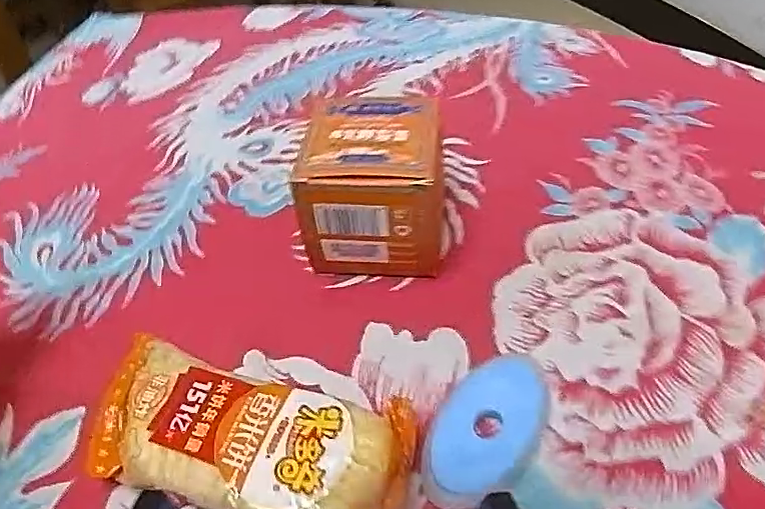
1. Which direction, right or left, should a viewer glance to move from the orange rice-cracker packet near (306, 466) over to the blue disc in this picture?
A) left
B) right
B
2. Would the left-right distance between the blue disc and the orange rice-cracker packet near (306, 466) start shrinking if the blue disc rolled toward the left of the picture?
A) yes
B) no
A
